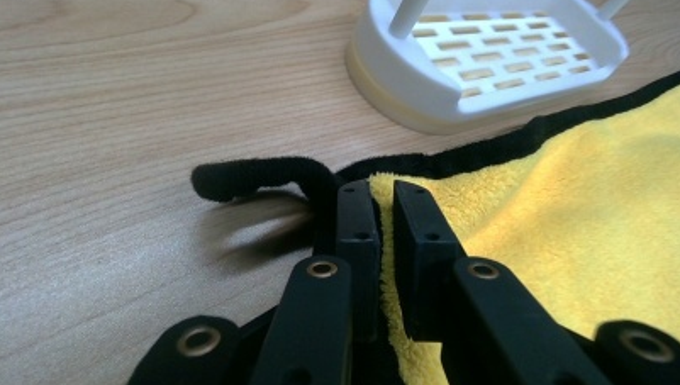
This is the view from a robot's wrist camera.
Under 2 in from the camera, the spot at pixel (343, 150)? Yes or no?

no

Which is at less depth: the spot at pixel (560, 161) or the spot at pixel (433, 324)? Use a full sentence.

Between the spot at pixel (560, 161) and the spot at pixel (433, 324), the one that comes first in depth is the spot at pixel (433, 324).

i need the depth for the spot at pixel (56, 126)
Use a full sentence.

The spot at pixel (56, 126) lies at roughly 4.1 in from the camera.

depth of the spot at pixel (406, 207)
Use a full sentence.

In this image, the depth of the spot at pixel (406, 207) is roughly 3.4 in.

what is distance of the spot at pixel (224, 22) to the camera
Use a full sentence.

From the look of it, the spot at pixel (224, 22) is 5.7 in from the camera.

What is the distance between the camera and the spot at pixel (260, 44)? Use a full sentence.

In camera coordinates, the spot at pixel (260, 44) has a depth of 5.7 in.

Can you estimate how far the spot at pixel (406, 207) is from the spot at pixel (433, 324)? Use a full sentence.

The vector from the spot at pixel (433, 324) to the spot at pixel (406, 207) has a length of 1.0 in.

